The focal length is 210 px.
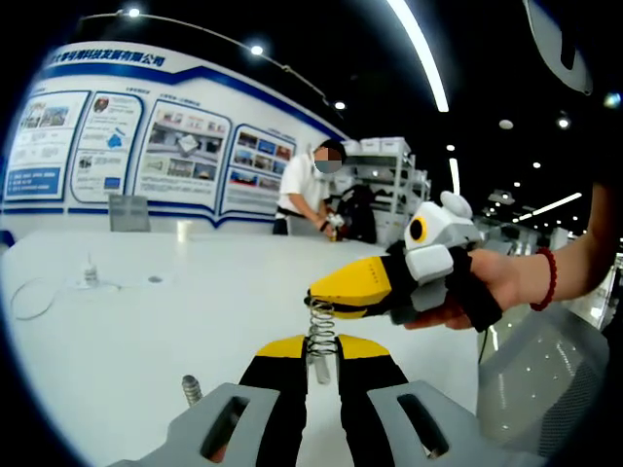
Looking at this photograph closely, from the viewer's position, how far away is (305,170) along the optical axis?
1518mm

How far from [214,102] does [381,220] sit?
2439 mm

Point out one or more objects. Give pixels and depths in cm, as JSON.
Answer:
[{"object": "metal pin", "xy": [321, 370], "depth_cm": 22.5}, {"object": "person", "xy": [307, 190], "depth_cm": 157.6}]

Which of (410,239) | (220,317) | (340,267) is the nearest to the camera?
(410,239)

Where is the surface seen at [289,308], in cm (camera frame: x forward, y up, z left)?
(39.9, -14.2, 5.5)

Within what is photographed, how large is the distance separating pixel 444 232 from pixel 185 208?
7.399ft

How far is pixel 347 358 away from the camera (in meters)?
0.078

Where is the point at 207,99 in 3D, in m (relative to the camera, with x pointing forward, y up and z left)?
(1.624, 1.501, 1.175)

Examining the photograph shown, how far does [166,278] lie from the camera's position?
387 mm

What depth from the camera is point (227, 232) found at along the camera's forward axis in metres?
2.306

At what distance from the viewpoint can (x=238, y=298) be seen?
0.396 metres

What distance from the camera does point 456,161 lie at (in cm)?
384.6

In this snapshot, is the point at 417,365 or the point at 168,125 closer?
the point at 417,365

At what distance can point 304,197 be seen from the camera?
158.0 centimetres

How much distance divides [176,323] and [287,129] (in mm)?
2849

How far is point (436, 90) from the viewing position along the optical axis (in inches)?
65.70

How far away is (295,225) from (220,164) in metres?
1.241

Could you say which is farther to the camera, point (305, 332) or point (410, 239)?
point (305, 332)
